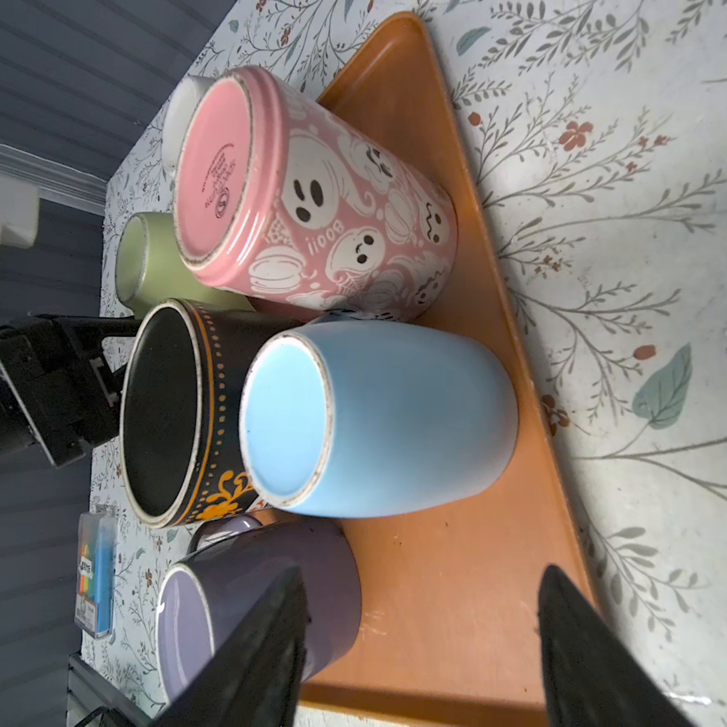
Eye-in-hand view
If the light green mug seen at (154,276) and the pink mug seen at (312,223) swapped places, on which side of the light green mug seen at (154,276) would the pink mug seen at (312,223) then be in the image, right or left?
left

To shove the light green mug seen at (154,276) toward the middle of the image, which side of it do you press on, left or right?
left

